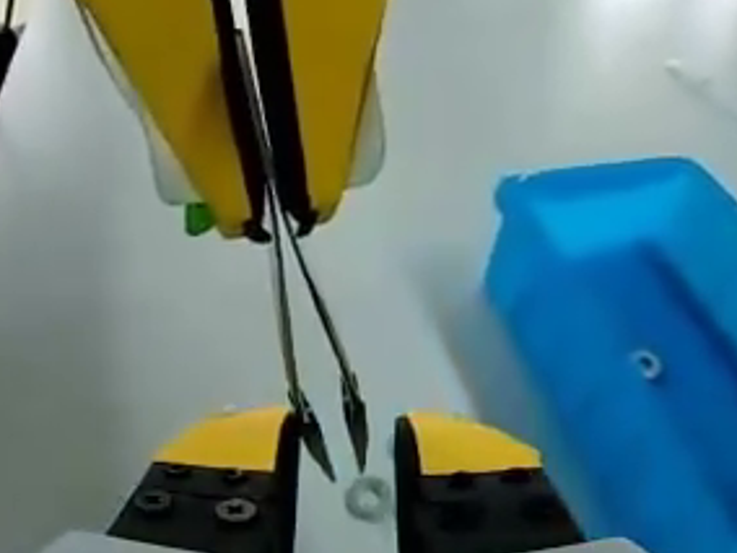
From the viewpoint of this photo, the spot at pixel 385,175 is 29 centimetres away.
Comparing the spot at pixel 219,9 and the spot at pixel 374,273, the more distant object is the spot at pixel 374,273.
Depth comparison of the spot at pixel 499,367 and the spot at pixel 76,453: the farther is the spot at pixel 499,367.
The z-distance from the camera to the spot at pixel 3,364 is 18 centimetres.
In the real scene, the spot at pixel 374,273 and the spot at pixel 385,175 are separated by 7 centimetres, point to point.
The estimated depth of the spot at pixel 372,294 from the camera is 23 centimetres.
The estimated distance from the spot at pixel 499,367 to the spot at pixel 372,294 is 6 centimetres.
